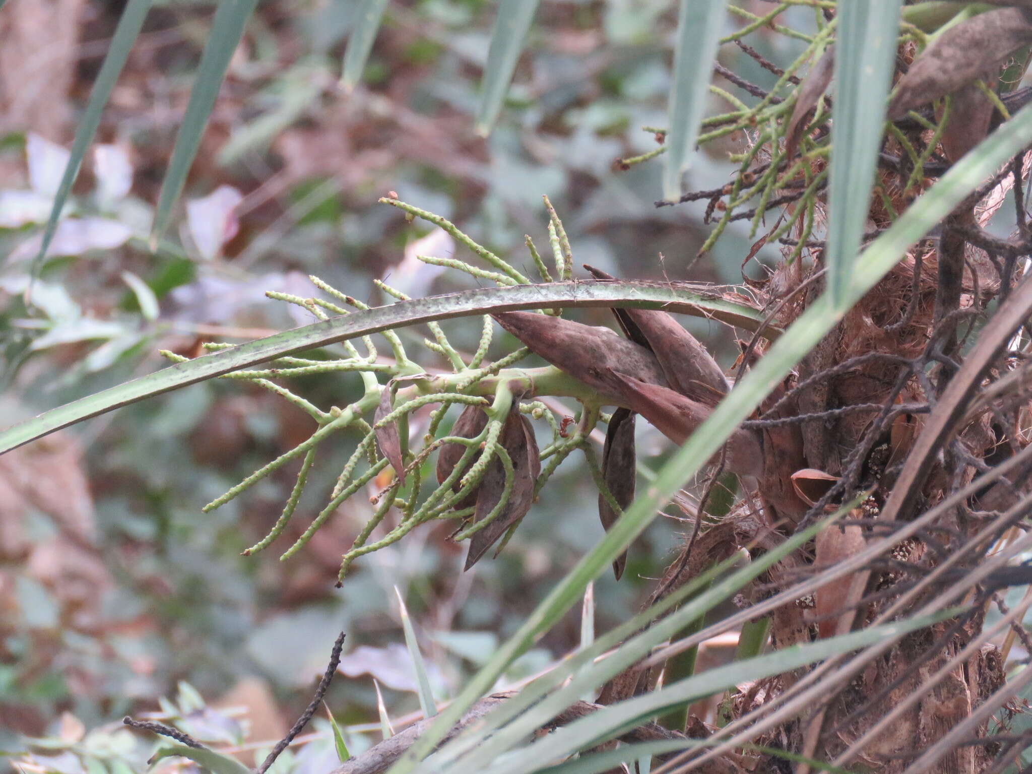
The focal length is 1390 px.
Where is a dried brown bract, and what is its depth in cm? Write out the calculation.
Location: (619, 471)
Opposite edges: (617, 579), (621, 407)
Apparent span = sqrt((621 - 617)^2 + (579 - 407)^2) = 172 px
True span ≈ 11.9 cm
Depth = focal length * true span / apparent span = 1390 * 11.9 / 172 = 96.2 cm
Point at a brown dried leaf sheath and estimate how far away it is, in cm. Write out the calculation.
Location: (584, 351)
Opposite edges: (493, 316), (664, 382)
Apparent span = sqrt((664 - 493)^2 + (382 - 316)^2) = 183 px
True span ≈ 12.0 cm
Depth = focal length * true span / apparent span = 1390 * 12.0 / 183 = 91.1 cm
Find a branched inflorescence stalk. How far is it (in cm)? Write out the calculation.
Location: (414, 399)
Opposite edges: (244, 551), (572, 269)
Apparent span = sqrt((572 - 244)^2 + (551 - 269)^2) = 433 px
True span ≈ 28.9 cm
Depth = focal length * true span / apparent span = 1390 * 28.9 / 433 = 92.8 cm
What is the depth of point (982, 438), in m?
0.914
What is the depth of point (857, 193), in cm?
67.9
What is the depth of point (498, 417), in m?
0.903
